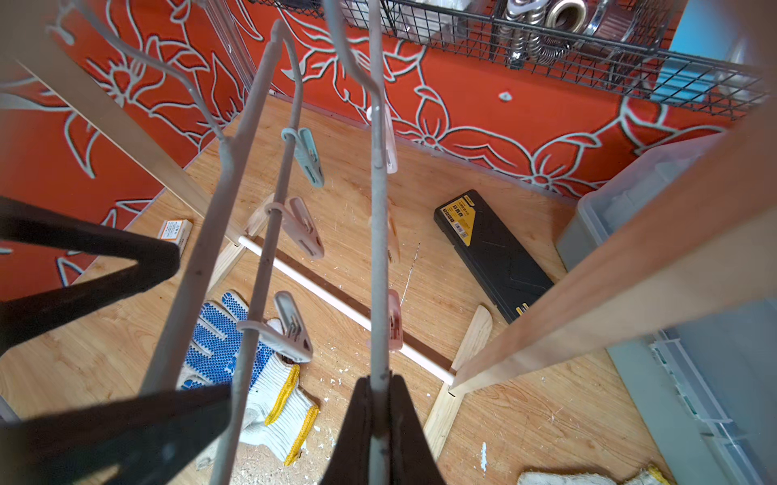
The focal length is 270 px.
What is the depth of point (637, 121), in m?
0.380
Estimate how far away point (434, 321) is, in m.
0.425
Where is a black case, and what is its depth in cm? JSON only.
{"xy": [511, 277], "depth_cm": 42.1}
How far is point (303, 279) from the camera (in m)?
0.451
